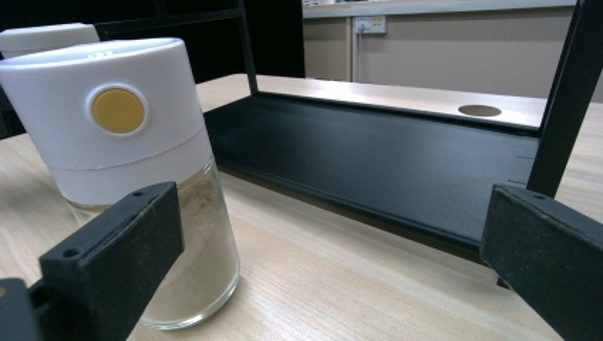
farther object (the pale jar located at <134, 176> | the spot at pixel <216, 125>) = spot at pixel <216, 125>
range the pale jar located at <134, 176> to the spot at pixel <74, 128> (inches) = 1.0
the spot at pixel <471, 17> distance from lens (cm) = 126.8
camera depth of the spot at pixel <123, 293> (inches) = 2.4
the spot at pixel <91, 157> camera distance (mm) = 114
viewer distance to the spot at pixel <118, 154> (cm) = 11.6
